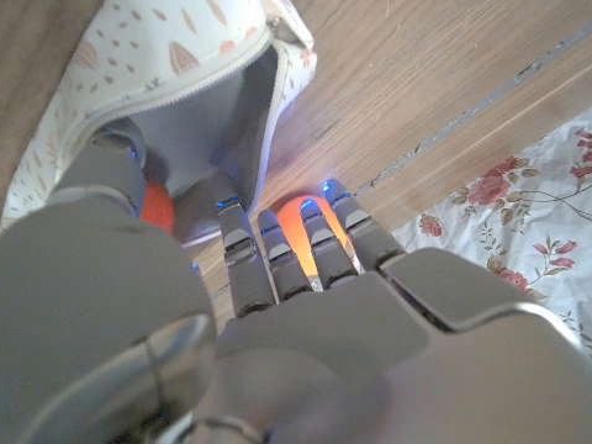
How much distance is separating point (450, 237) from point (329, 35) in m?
0.445

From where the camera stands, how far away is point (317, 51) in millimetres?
159

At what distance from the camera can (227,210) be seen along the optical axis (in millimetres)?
144

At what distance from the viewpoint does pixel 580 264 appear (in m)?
0.395

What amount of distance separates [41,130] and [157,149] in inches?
1.89

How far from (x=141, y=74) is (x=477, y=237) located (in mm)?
528

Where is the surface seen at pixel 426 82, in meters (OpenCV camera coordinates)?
(0.102, -0.101, 0.222)

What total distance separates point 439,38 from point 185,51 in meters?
0.176

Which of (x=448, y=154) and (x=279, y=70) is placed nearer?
(x=279, y=70)

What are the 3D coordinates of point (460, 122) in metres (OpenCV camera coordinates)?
(0.177, -0.098, 0.302)

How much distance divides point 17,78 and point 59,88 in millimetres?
14

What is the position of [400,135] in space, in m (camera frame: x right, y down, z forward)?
(0.100, -0.077, 0.269)

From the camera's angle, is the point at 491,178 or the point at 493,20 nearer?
the point at 493,20

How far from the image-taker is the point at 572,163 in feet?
1.423

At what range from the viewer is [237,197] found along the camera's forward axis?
15.1cm

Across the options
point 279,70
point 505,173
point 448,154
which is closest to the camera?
point 279,70

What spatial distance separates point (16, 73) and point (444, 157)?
394mm

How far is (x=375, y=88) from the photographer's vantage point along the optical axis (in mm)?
203

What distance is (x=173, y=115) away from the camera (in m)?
0.134

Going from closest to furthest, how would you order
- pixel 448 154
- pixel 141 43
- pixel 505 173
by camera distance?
1. pixel 141 43
2. pixel 448 154
3. pixel 505 173

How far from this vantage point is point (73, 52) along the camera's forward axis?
0.104 m

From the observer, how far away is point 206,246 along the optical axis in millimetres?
284
